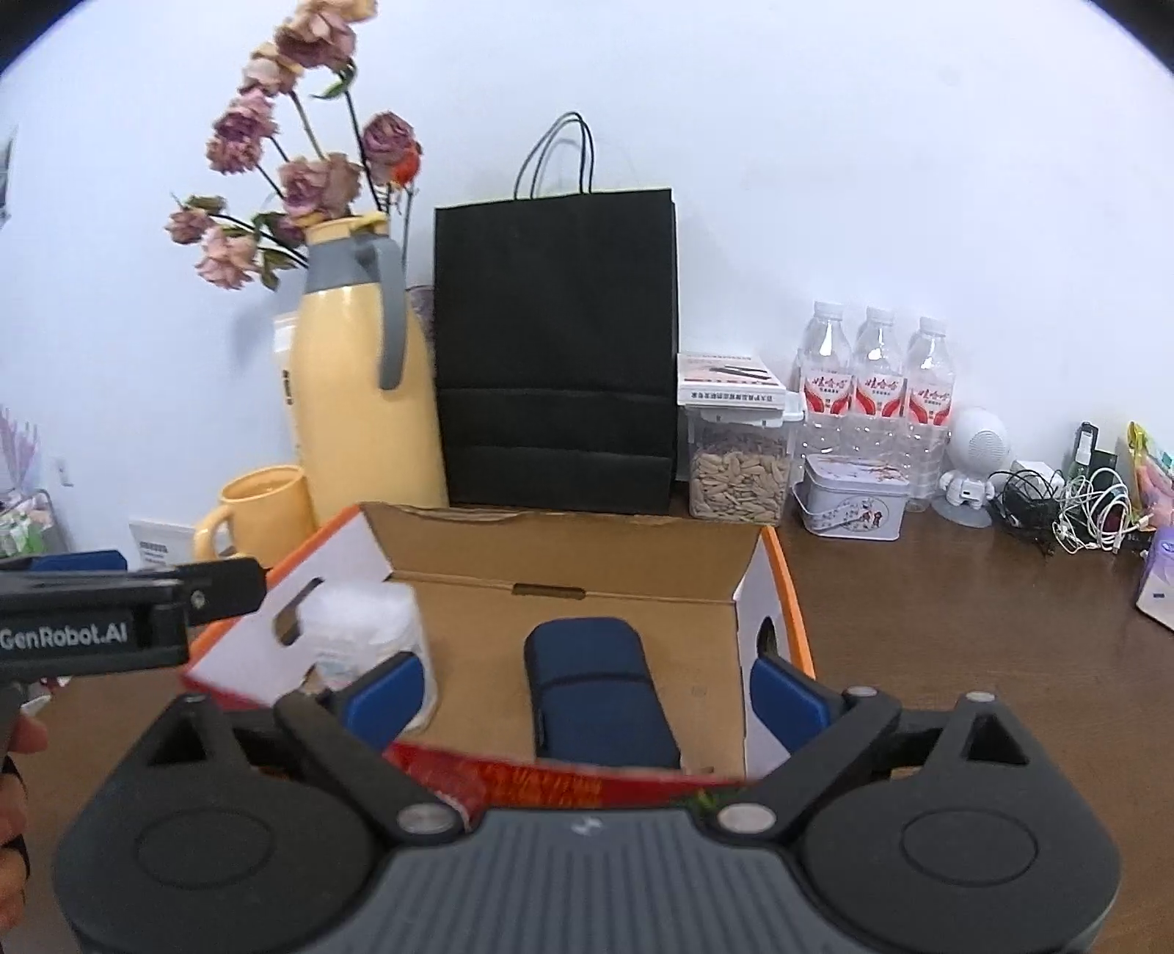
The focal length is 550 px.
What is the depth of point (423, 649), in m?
0.293
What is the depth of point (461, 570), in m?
0.442
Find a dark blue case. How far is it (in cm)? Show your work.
Location: (593, 693)
Endpoints: (531, 704), (654, 689)
Size in the image = sqrt((654 - 531)^2 + (704 - 689)^2) = 124 px
True size ≈ 6.8 cm
Distance from the camera = focal length * true size / size in the image = 550 * 6.8 / 124 = 30.2 cm
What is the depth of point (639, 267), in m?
0.461
